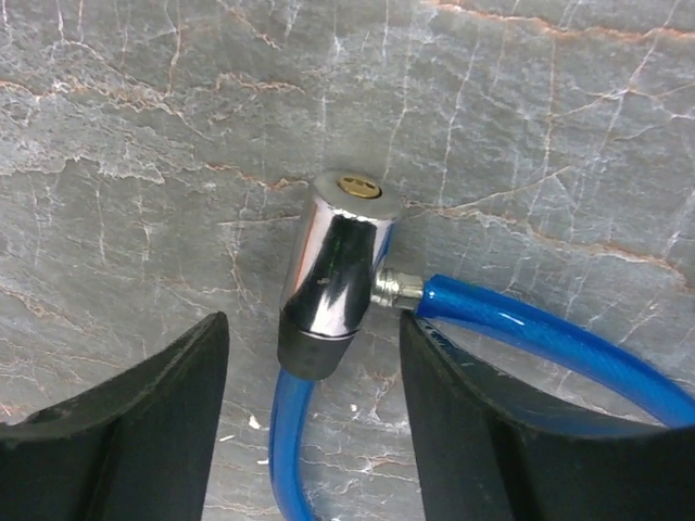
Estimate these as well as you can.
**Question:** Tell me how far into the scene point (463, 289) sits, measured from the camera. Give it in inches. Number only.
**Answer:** 5.4

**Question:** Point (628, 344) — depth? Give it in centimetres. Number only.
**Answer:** 14.9

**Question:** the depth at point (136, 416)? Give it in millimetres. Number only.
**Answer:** 72

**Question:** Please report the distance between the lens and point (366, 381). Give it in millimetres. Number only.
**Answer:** 168

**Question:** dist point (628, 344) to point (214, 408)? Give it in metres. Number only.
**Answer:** 0.125

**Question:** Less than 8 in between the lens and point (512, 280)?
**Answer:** yes

